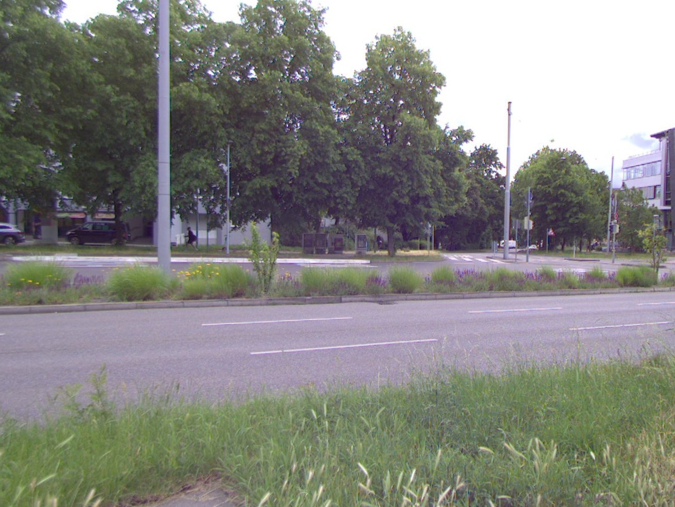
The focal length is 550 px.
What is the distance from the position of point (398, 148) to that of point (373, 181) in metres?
4.16

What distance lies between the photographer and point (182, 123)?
101 ft

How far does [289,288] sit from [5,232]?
35.1 m

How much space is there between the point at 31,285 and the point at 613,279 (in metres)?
18.1

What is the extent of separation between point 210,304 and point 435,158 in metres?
23.6

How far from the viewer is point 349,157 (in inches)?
1312

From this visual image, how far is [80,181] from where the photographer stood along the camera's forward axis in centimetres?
3709

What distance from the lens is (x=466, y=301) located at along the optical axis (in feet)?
46.5

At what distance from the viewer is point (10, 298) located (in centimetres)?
1242

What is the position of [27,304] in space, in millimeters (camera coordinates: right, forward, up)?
(-6367, 12111, -1010)

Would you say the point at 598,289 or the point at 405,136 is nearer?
the point at 598,289

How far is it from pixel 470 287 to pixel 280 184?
710 inches

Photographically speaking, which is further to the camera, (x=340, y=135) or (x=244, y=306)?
(x=340, y=135)

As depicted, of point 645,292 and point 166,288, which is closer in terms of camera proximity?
point 166,288

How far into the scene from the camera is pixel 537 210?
2506 inches

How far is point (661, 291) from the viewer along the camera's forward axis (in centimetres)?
1782

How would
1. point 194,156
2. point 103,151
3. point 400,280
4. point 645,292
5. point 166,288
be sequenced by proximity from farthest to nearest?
point 103,151 → point 194,156 → point 645,292 → point 400,280 → point 166,288

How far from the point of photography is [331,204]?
125 feet

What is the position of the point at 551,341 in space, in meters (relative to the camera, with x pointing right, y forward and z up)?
(3.29, 8.17, -1.29)

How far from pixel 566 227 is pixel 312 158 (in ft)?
127

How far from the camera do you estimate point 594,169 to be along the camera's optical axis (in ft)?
212

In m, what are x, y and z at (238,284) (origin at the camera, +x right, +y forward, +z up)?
(-2.52, 14.61, -0.77)

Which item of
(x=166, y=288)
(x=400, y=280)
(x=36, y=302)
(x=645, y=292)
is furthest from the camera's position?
(x=645, y=292)
